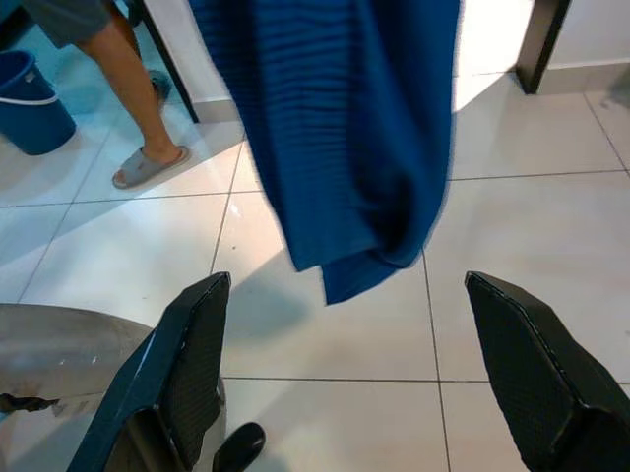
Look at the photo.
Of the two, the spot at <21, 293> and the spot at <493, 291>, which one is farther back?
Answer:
the spot at <21, 293>
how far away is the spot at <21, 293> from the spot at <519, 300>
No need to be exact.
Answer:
about 47 inches
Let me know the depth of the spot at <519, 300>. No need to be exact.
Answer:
about 3 inches
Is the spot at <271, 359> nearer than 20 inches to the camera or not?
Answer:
no
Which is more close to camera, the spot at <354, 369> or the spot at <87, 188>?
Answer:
the spot at <354, 369>
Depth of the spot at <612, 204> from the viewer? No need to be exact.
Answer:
about 35 inches
